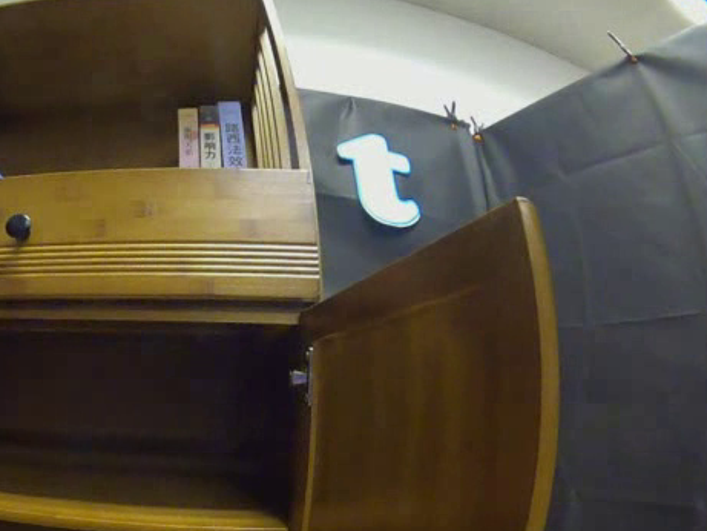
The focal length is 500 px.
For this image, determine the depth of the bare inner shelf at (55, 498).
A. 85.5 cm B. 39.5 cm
B
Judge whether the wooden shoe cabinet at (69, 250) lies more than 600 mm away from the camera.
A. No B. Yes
A
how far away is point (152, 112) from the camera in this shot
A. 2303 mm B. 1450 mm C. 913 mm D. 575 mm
C
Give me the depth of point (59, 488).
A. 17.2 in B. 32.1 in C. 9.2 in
A
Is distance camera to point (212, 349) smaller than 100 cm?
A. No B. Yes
B
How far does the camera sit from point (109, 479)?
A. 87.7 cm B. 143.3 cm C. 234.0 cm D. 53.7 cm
D
